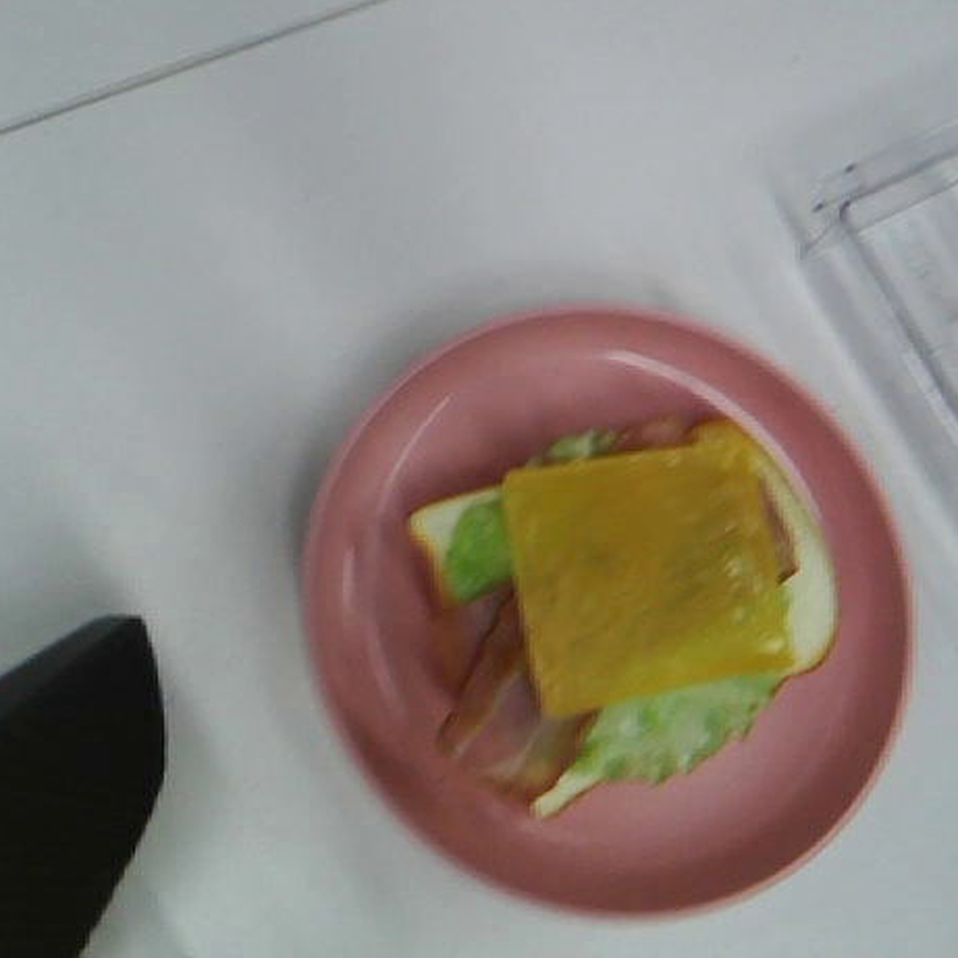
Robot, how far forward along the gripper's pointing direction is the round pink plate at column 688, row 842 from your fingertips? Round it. I'd say 17 centimeters.
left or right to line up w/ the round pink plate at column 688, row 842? right
